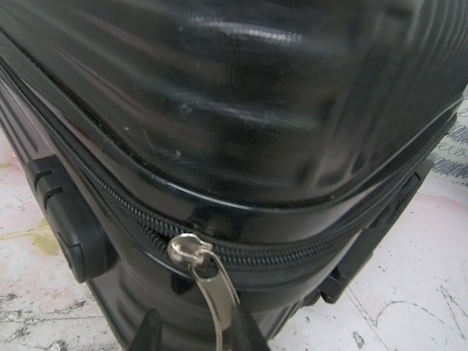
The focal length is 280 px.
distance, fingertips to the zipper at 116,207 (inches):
2
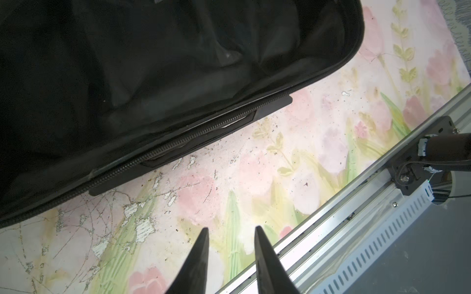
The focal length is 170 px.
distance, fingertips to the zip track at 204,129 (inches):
3
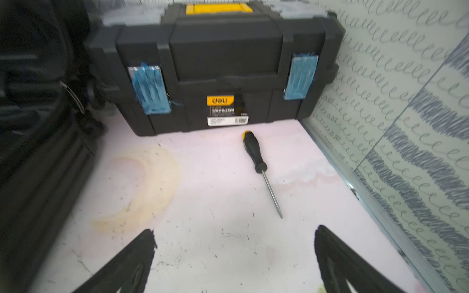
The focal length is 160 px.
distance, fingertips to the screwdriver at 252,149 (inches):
8
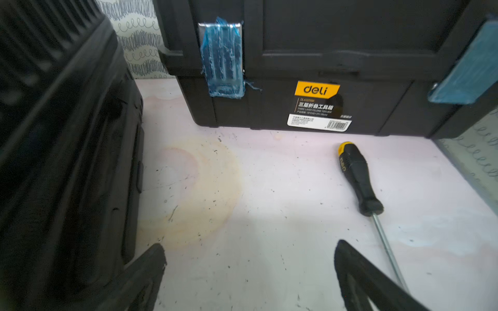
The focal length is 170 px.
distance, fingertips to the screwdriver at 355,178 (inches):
6
